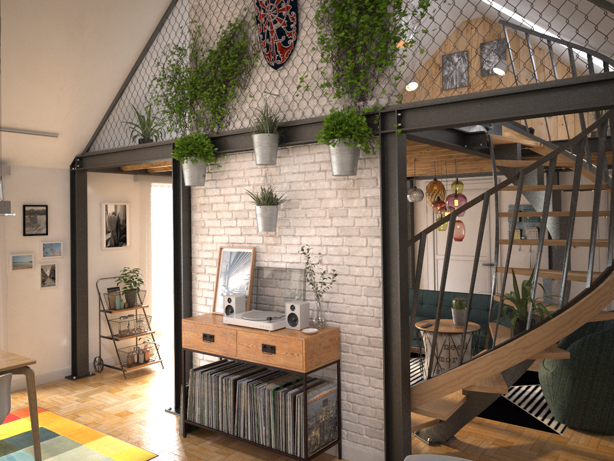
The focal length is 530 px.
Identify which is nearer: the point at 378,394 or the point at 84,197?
the point at 378,394

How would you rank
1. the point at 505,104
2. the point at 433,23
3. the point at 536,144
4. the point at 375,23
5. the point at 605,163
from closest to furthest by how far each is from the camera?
the point at 505,104 → the point at 375,23 → the point at 605,163 → the point at 536,144 → the point at 433,23

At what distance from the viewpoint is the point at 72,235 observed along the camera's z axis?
609 centimetres

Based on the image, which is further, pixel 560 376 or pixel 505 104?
pixel 560 376

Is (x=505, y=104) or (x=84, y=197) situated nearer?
(x=505, y=104)

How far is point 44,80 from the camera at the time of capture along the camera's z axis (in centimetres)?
502

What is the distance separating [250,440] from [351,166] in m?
2.13

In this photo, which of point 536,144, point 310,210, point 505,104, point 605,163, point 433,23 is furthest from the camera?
point 433,23

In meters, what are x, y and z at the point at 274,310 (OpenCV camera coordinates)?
(-0.26, 0.82, 4.29)

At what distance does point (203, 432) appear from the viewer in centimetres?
443

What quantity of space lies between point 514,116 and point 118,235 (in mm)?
5045

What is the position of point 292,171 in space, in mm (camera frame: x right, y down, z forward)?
(-112, -291, 4235)

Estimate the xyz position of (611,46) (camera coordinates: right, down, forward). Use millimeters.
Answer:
(2336, -1235, 4070)

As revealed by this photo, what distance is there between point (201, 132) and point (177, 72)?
77 centimetres

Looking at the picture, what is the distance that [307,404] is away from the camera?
11.9ft

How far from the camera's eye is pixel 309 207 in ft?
13.6

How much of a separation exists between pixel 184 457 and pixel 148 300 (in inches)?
127

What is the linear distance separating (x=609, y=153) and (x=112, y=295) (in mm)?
5767

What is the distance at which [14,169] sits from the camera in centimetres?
564

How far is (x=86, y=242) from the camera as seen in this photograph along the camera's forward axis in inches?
239

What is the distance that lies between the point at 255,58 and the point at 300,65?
43cm

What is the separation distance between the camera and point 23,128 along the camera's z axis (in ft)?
17.5

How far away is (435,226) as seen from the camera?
12.1ft
